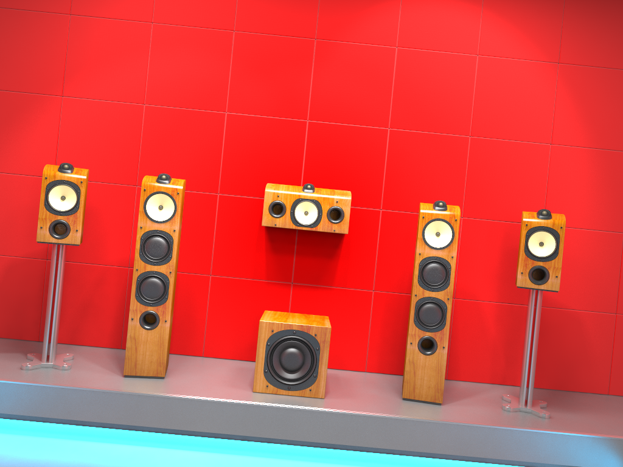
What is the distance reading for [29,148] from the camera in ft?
10.8

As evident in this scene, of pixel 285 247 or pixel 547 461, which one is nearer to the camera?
pixel 547 461

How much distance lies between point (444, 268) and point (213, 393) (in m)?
1.31

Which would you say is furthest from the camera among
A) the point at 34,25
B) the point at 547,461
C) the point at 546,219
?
the point at 34,25

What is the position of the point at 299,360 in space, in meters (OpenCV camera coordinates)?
(-0.06, 0.63, 2.68)

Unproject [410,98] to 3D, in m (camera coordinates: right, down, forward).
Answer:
(0.61, -0.83, 3.30)

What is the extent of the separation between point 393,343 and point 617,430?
123 cm

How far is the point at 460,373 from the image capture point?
3307mm

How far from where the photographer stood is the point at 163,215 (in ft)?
9.04

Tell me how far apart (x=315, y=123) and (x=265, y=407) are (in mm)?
1695

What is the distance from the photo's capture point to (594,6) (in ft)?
10.9

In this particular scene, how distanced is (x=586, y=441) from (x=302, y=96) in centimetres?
238

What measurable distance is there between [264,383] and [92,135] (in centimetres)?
183

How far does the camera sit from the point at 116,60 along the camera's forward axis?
10.8 ft

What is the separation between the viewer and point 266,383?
2.68 m

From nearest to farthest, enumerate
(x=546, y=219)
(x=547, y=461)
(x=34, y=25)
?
(x=547, y=461)
(x=546, y=219)
(x=34, y=25)

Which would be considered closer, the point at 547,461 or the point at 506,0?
the point at 547,461

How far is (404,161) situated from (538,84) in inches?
37.3

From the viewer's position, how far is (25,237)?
328 centimetres

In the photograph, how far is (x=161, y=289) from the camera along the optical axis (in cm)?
274

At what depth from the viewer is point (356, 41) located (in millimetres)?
3299

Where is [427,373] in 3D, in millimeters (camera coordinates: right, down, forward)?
(596, 718, 2775)

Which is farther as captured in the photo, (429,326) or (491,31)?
(491,31)
